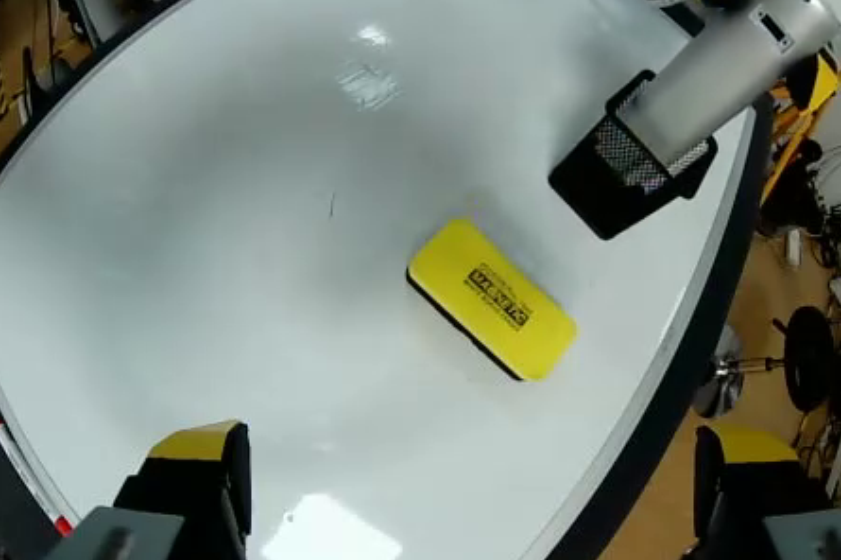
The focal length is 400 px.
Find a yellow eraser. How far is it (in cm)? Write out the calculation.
Position in the image: (460, 273)
Edge pixels: (429, 243), (556, 363)
Size in pixels = √((556 − 429)² + (363 − 243)²) = 175 px
True size ≈ 10.9 cm
Distance from the camera = focal length × true size ÷ size in pixels = 400 × 10.9 ÷ 175 = 24.9 cm
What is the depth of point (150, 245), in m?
0.213
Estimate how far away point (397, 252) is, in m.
0.262
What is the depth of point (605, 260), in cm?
30.4
